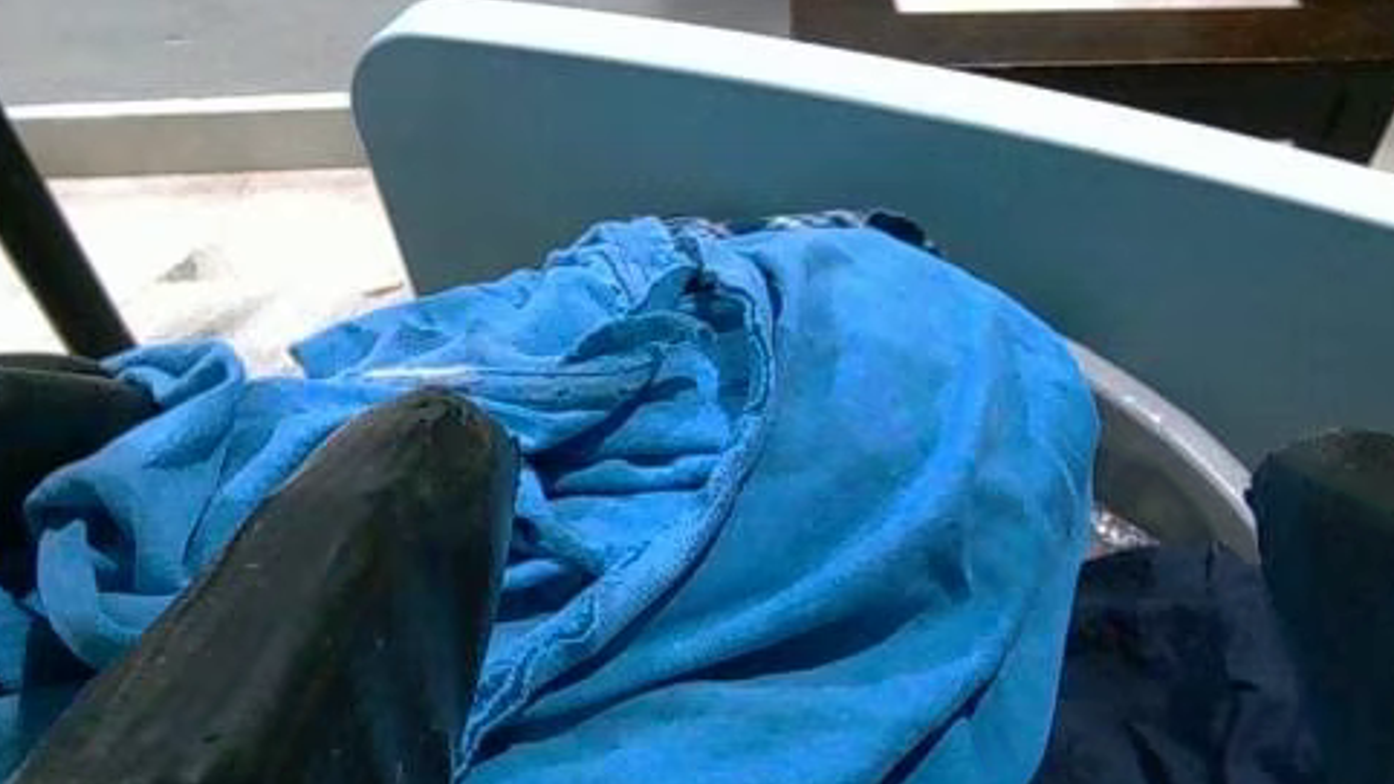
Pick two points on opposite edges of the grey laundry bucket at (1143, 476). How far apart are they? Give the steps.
True size ≈ 3.6 cm
Edge pixels: (1118, 513), (1186, 416)
Size in pixels = √((1186 - 1118)² + (513 - 416)²) = 118 px
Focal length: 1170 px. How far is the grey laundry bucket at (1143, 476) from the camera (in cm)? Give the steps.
Distance = focal length · true size / size in pixels = 1170 · 3.6 / 118 = 35.7 cm
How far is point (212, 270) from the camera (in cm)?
121.8
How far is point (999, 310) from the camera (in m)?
0.311
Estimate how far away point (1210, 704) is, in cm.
27.7
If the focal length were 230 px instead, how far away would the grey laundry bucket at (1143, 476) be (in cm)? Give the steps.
Distance = focal length · true size / size in pixels = 230 · 3.6 / 118 = 7.0 cm
